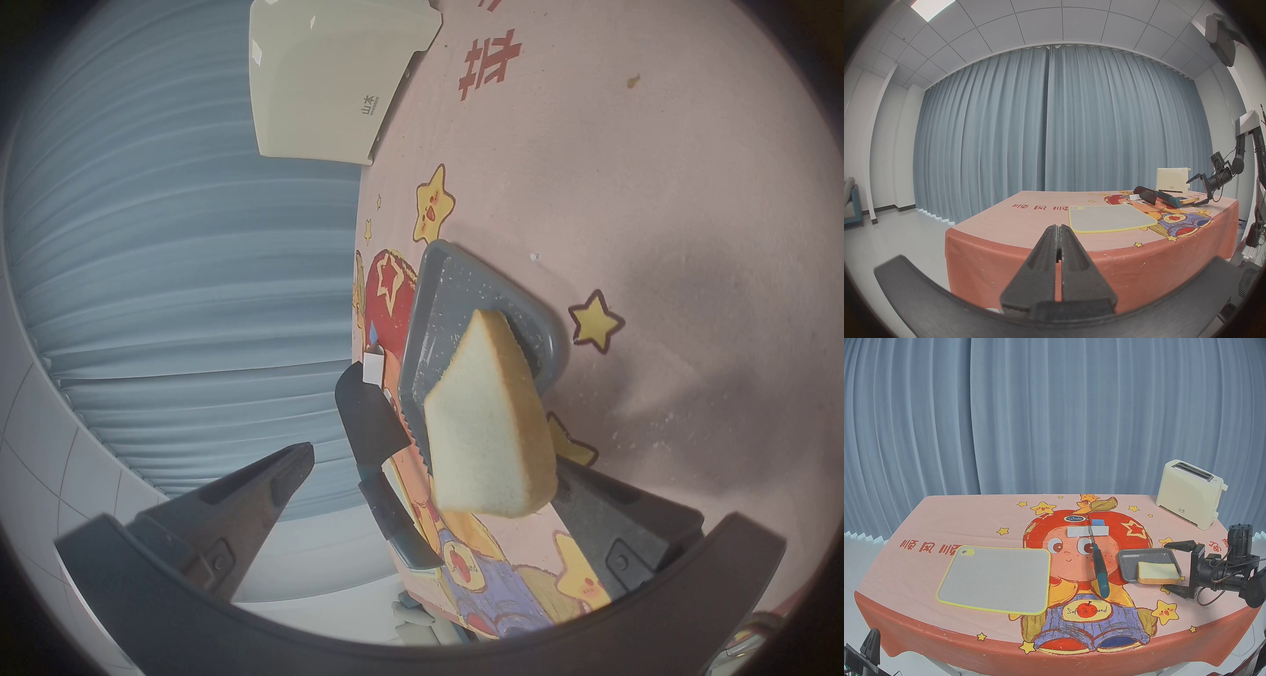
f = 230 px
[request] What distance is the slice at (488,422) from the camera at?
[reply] 8.0 cm
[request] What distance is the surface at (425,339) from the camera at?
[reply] 16.5 cm
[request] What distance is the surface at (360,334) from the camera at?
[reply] 44.1 cm
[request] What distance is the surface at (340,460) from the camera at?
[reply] 183.9 cm
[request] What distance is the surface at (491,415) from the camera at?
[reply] 7.8 cm
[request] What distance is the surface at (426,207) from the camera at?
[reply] 15.7 cm
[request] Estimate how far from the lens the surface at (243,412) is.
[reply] 109.5 cm
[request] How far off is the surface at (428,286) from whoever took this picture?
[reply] 14.3 cm
